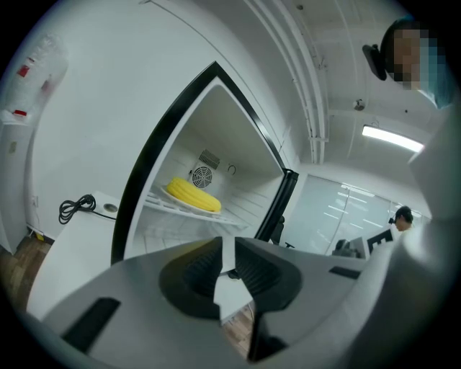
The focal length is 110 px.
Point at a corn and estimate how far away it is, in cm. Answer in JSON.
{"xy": [183, 190], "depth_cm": 24.6}
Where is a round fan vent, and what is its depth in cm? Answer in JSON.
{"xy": [202, 177], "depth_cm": 40.3}
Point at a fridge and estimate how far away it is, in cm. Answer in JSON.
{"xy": [210, 140], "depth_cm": 37.7}
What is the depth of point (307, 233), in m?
2.133
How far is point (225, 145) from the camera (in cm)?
37.5
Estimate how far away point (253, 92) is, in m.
1.039
